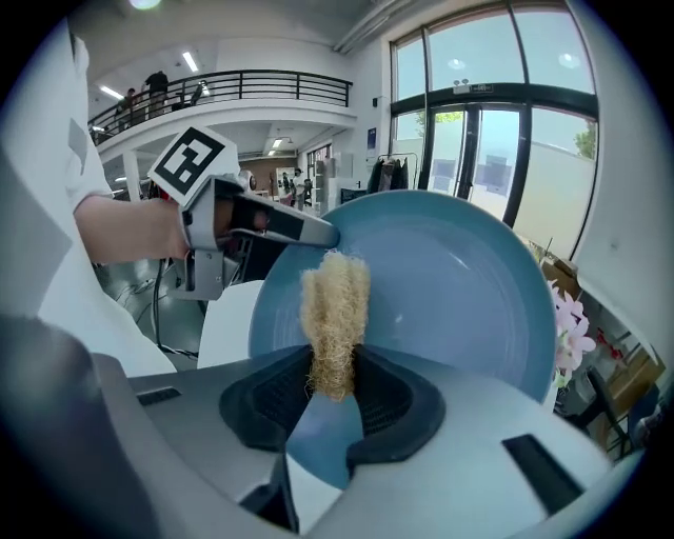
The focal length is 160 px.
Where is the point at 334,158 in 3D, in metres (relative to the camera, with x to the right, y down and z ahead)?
(0.015, -3.014, 3.931)

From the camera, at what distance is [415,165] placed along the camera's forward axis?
237.5 cm

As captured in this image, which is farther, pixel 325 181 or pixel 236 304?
pixel 325 181

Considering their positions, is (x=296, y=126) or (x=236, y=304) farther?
(x=296, y=126)

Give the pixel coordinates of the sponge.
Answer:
[335,311]

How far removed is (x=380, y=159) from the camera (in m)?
2.842

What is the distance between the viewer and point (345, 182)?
12.938 ft

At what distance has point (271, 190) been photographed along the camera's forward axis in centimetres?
616.4

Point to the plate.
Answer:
[453, 296]

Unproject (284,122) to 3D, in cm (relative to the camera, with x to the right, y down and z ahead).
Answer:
(-115.4, -340.5, 290.4)

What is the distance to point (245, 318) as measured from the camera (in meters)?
0.342

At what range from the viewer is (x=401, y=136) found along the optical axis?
253.9 cm

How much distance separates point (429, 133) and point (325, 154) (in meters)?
3.761

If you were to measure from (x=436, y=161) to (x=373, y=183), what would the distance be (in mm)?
1245

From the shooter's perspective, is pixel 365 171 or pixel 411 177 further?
pixel 365 171

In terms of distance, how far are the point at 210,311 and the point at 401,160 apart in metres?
3.364

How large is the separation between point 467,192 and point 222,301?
3008 mm

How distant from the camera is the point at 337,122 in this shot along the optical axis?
9.932 ft

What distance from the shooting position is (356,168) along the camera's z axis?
3.645 m
